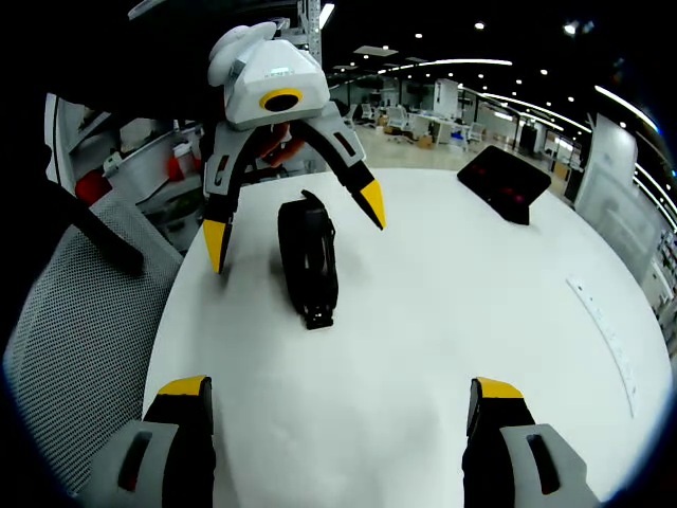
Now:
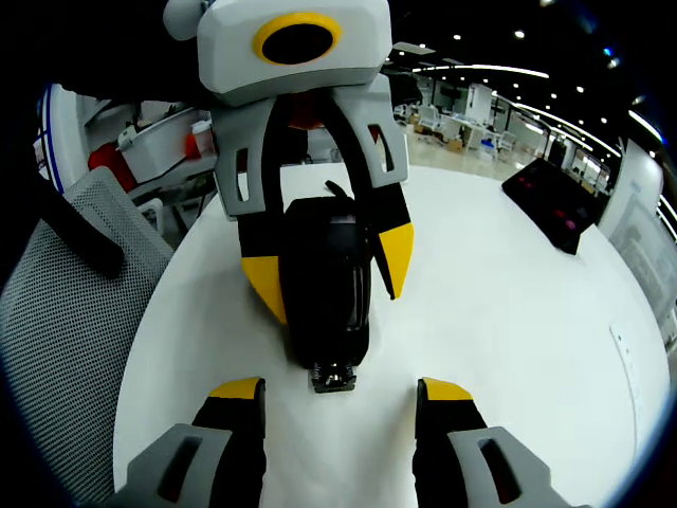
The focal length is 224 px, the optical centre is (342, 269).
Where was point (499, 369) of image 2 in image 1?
[451, 309]
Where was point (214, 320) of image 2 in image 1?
[229, 297]
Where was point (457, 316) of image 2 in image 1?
[411, 275]
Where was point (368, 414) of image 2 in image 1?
[349, 342]
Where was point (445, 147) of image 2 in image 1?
[415, 145]
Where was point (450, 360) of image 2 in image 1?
[407, 303]
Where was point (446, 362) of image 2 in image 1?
[404, 305]
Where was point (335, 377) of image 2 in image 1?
[319, 315]
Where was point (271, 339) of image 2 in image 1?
[274, 303]
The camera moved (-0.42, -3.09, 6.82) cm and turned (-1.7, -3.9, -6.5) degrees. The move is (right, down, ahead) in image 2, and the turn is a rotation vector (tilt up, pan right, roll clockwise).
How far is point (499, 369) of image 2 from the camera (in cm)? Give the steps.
Same point in image 1: (451, 309)
Lens distortion: too large to triangulate
Depth by eye ≈ 12.9 cm
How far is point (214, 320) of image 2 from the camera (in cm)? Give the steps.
Same point in image 1: (229, 297)
Lens distortion: too large to triangulate
Depth by eye ≈ 16.1 cm
